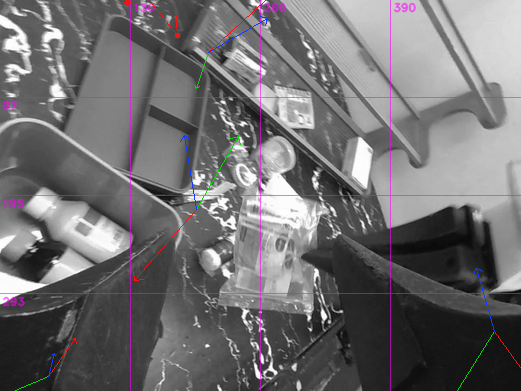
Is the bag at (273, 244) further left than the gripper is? No
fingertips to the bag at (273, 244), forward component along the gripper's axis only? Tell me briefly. 6.5 cm ahead.
